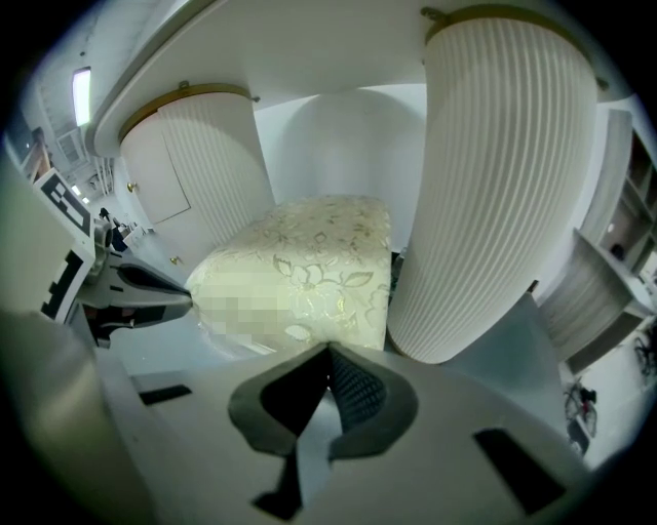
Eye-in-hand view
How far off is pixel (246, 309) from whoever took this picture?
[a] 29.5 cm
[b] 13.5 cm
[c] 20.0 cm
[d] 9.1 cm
[b]
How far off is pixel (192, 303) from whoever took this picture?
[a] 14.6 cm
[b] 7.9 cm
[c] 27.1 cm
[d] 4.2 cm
[a]
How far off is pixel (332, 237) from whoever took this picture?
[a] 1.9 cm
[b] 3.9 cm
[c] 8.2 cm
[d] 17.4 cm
[d]
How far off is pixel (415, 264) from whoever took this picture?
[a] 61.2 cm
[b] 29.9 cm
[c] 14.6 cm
[b]
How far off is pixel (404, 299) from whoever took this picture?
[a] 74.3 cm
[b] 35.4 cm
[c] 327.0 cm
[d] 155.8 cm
[b]
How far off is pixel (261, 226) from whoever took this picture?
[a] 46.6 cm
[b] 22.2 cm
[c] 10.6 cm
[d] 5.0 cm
[b]
